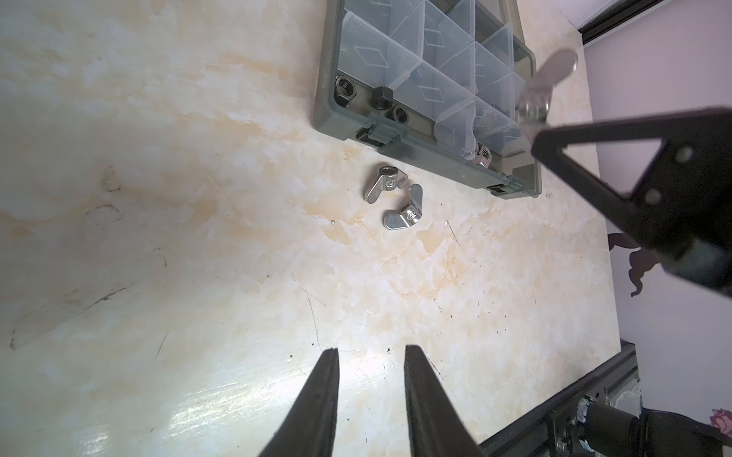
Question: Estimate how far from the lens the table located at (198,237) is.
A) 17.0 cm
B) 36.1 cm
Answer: A) 17.0 cm

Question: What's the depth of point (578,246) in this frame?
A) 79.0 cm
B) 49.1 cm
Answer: B) 49.1 cm

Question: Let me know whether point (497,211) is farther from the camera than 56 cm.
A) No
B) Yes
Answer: A) No

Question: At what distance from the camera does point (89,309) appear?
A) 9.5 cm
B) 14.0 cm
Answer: B) 14.0 cm

